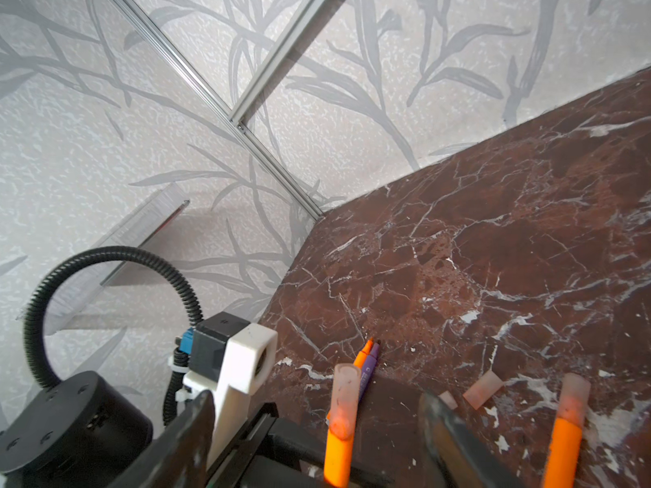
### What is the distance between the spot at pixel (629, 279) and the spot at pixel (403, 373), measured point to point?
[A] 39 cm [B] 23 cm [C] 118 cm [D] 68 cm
B

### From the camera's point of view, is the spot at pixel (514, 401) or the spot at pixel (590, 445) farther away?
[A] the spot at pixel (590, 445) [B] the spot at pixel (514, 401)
B

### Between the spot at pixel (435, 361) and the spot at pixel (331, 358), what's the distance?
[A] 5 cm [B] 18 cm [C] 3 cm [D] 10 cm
B

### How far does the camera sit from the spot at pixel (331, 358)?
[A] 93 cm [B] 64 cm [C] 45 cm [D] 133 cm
C

